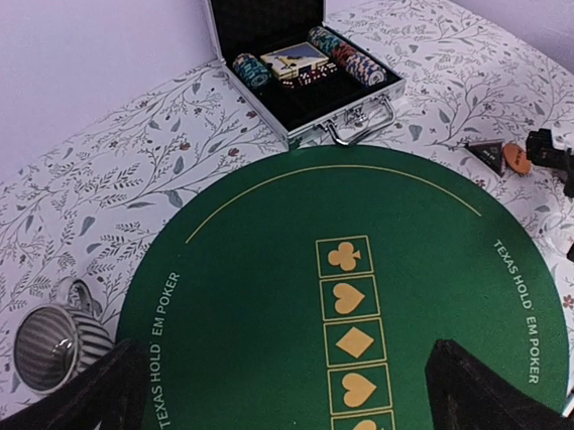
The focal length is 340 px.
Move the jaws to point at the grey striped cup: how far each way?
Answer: 22.7 cm left, 16.7 cm down.
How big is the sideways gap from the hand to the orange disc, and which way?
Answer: 30.4 cm right.
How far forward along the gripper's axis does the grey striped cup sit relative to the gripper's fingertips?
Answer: 11.8 cm.
